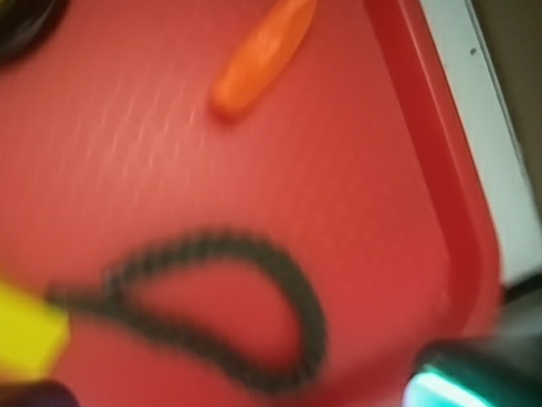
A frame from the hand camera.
**Question:** does the camera sit more than 50 centimeters from pixel <421, 119>
**Answer:** No

**Question:** does the camera sit more than 9 centimeters from pixel <354, 8>
**Answer:** Yes

**Question:** does the camera sit more than 49 centimeters from pixel <488, 304>
**Answer:** No

**Question:** does the camera sit more than 10 centimeters from pixel <351, 86>
**Answer:** Yes

**Question:** does the camera sit more than 9 centimeters from pixel <32, 28>
**Answer:** Yes

**Question:** does the camera sit more than 48 centimeters from pixel <305, 204>
**Answer:** No

**Question:** Given 13 centimeters, is pixel <251, 335> nearer the camera than that?
**Answer:** No

**Question:** What distance is there between pixel <351, 86> and pixel <488, 304>?
**Answer:** 12.3 centimeters

